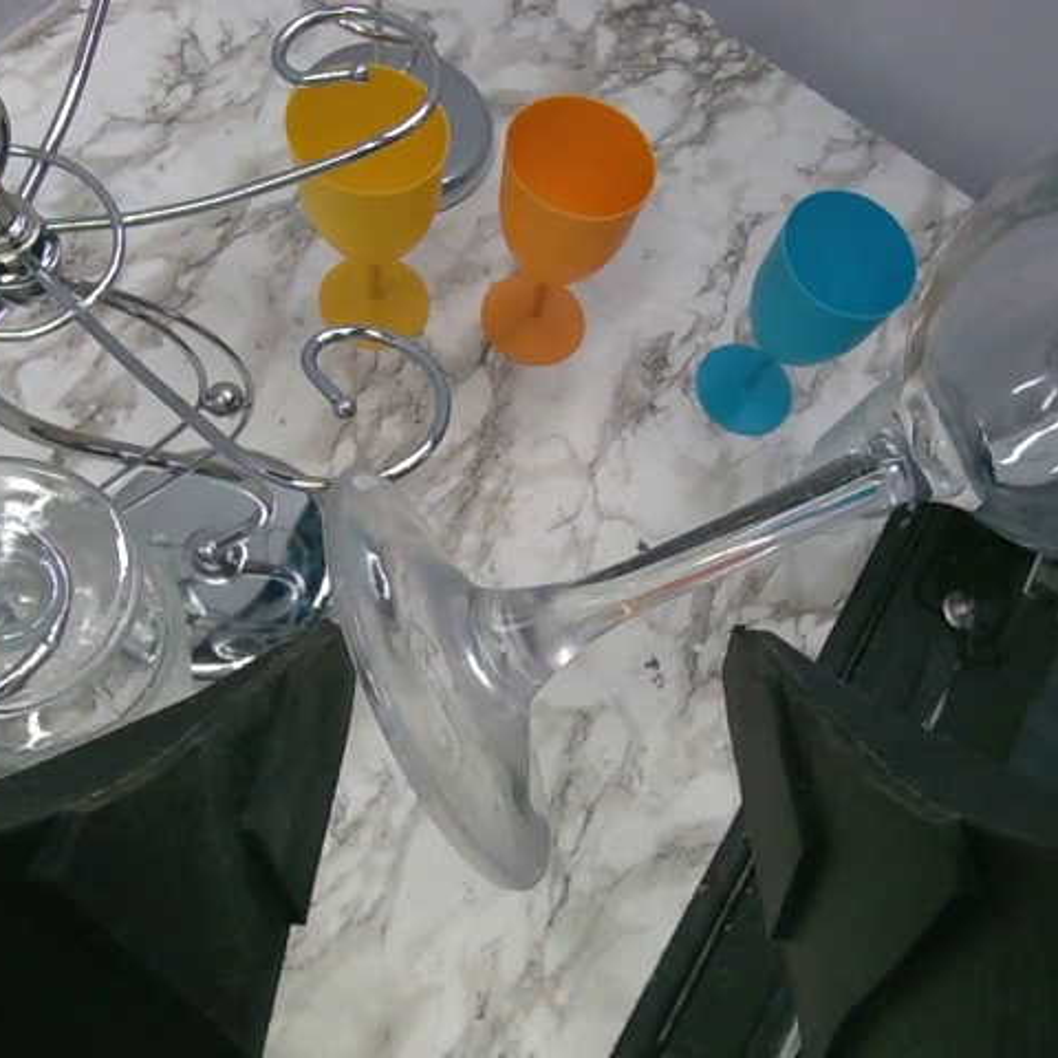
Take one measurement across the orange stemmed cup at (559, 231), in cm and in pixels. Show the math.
Real size ≈ 7.0 cm
Opposite edges: (502, 223), (624, 240)
Size in pixels = √((624 - 502)² + (240 - 223)²) = 123 px
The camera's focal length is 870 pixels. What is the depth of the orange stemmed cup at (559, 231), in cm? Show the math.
Depth = focal length × real size / size in pixels = 870 × 7.0 / 123 = 49.5 cm
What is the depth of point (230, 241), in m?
0.590
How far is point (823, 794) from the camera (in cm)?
8.6
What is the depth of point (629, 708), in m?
0.546
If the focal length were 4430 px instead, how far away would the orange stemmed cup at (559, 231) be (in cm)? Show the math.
Depth = focal length × real size / size in pixels = 4430 × 7.0 / 123 = 252.1 cm
